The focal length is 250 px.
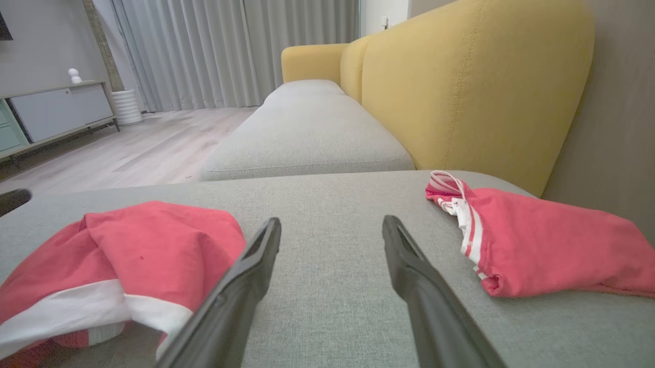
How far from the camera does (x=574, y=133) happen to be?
1.801ft

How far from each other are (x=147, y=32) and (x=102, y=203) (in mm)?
3845

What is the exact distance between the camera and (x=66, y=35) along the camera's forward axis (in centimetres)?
221.8

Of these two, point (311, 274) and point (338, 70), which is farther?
point (338, 70)

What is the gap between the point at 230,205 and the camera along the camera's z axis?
34.2cm

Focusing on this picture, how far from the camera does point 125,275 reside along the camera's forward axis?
0.146 metres

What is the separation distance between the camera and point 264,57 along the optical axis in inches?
125.74

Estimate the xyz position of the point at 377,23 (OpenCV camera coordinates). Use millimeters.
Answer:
(439, -1612, 2204)

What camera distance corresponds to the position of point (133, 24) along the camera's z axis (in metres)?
2.926

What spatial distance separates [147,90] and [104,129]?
0.950m

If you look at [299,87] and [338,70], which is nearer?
[299,87]

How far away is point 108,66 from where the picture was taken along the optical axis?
261.3 cm

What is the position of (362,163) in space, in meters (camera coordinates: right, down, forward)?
(0.081, -0.100, 0.609)

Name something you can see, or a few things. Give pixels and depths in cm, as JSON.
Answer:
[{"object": "garment", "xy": [144, 245], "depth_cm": 17.3}, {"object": "cabinet", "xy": [56, 109], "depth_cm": 186.0}]

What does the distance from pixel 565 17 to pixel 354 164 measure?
48.8 cm

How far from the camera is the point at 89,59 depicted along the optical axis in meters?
2.478

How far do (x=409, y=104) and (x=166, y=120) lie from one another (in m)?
3.095

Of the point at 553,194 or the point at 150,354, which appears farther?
the point at 553,194
